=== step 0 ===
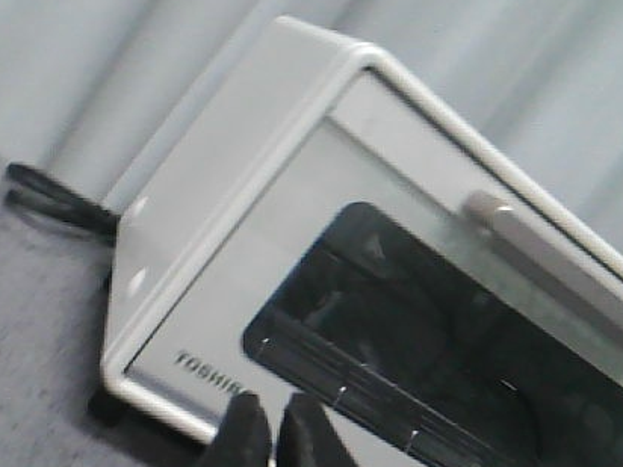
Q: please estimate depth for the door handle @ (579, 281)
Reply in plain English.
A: The camera is 36.1 centimeters from the door handle @ (579, 281).
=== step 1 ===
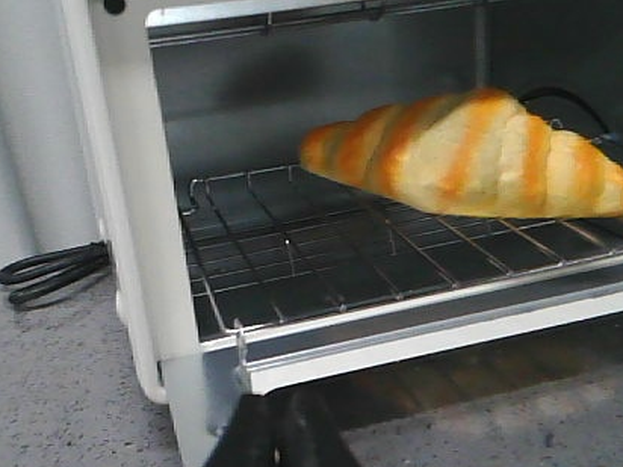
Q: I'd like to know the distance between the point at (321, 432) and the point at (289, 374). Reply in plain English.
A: Around 21.8 centimeters.
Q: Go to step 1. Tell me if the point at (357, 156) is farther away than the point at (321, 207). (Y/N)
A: N.
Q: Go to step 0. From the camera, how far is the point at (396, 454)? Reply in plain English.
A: I'd say 37.8 centimeters.
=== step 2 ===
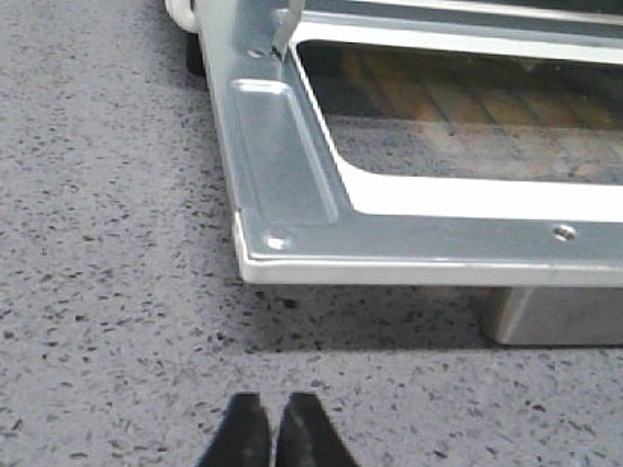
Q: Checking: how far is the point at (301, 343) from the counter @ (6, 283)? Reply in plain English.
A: They're about 8.0 centimeters apart.
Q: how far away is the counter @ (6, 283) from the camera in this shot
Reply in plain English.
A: I'd say 19.7 centimeters.
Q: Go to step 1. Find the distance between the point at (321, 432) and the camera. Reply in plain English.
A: 9.6 centimeters or so.
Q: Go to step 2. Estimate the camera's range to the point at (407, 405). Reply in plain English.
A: Its depth is about 18.3 centimeters.
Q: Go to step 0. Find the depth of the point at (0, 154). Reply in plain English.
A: Roughly 58.3 centimeters from the viewpoint.
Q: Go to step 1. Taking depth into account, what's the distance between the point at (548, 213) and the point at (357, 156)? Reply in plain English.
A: Just about 8.9 centimeters.
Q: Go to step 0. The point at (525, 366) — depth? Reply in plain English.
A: About 38.1 centimeters.
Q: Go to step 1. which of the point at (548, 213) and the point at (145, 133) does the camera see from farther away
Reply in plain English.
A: The point at (548, 213) is further away.
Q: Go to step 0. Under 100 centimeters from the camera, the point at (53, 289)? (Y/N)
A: Y.
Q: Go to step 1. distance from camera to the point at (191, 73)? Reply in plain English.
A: About 48.5 centimeters from the camera.
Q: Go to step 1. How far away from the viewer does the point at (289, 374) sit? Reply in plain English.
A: It's about 31.1 centimeters away.
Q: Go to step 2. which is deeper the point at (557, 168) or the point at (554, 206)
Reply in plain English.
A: The point at (557, 168) lies farther out.
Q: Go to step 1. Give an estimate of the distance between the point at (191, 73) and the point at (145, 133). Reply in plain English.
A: I'd say 20.8 centimeters.
